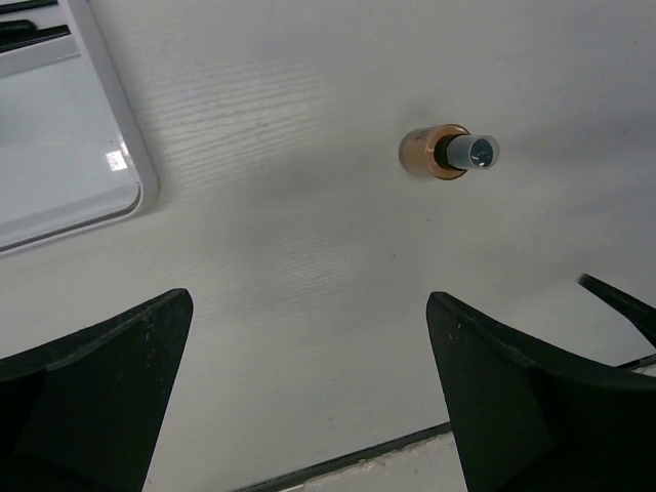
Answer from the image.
Input: Across the image, toward the bottle at pixel (436, 152), which way does the tray at pixel (144, 190) need to go? Left or right?
Output: Right.
Input: If the gripper moves 6.7 cm forward, will its fingertips undershoot the tray at pixel (144, 190)?
Output: Yes.
Input: Moving the gripper 30 cm ahead, are its fingertips carried past the bottle at pixel (436, 152)?
Output: Yes.
